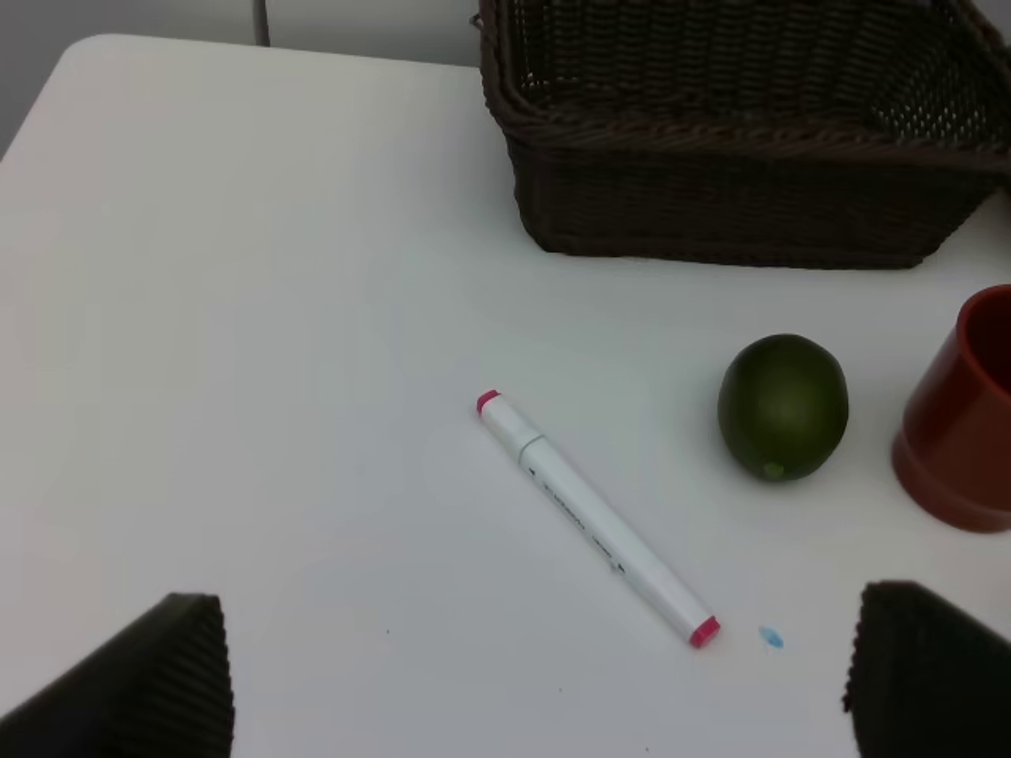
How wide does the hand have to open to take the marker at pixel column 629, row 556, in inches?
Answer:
~0.7 in.
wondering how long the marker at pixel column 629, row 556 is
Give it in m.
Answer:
~0.159 m.
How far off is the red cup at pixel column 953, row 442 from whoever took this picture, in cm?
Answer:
~42.6 cm.
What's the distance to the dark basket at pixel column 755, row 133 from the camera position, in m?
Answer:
~0.465 m.
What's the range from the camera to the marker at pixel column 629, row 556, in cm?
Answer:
~43.1 cm.
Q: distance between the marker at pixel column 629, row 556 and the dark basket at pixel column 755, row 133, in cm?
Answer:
~21.1 cm.
